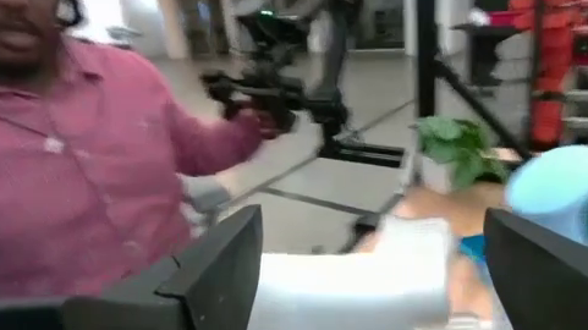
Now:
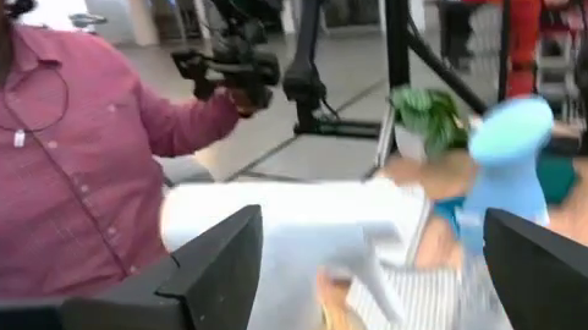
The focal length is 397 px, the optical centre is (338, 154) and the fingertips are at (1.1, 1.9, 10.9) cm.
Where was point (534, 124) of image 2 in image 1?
[584, 173]
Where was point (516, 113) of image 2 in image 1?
[563, 160]
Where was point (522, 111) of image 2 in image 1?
[570, 159]
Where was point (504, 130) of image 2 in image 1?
[550, 178]
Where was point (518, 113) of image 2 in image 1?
[566, 160]
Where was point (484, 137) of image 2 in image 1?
[527, 182]
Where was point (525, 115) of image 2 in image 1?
[573, 163]
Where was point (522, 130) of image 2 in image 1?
[570, 179]
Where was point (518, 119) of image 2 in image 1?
[566, 167]
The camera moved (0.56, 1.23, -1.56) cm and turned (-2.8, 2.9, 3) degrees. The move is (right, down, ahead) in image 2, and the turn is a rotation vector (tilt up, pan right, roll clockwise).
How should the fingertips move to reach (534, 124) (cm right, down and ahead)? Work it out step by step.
Match in image 1: (584, 173)
Lens distortion: small
Corrected for the turn = (584, 173) rotated by (2.8, -2.9, -3) degrees = (557, 141)
Shift in x = 557 − 534 = 23 px
Pixels from centre = 557 − 338 = 219 px
Depth = (focal length × move right − pixels from centre × move ahead) / shift = (397 × 0.56 − 219 × (-1.56)) / 23 = (222.32 − (-341.64)) / 23 = 563.96 / 23 = 24.5 cm
Right of the camera = (x − centre x) × depth / focal length = (534 − 338) × 24.5 / 397 = 12.1 cm
Down from the camera = (y − centre y) × depth / focal length = (124 − 154) × 24.5 / 397 = -1.9 cm
Offset = (right, down, depth) − fingertips = (12.1, -1.9, 24.5) − (1.1, 1.9, 10.9) = (11.0, -3.8, 13.6) cm
Would closing now pinch that exact spot? no
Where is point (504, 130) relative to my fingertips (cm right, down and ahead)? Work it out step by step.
Match in image 1: (550, 178)
Lens distortion: small, but the parallax is too slight for a reliable depth
Depth ≈ 26.0 cm
Right of the camera = (x − centre x) × depth / focal length = (504 − 338) × 26.0 / 397 = 10.9 cm
Down from the camera = (y − centre y) × depth / focal length = (130 − 154) × 26.0 / 397 = -1.6 cm
Offset = (right, down, depth) − fingertips = (10.9, -1.6, 26.0) − (1.1, 1.9, 10.9) = (9.8, -3.5, 15.1) cm
Would closing now pinch that exact spot? no
